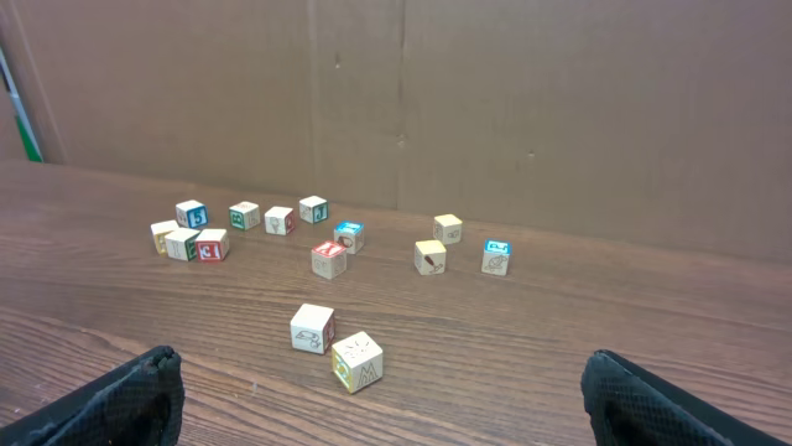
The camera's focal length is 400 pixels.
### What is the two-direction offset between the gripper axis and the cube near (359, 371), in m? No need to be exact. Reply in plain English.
Go 0.03 meters left and 0.16 meters down.

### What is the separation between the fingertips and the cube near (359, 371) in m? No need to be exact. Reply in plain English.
Something like 0.23 meters.

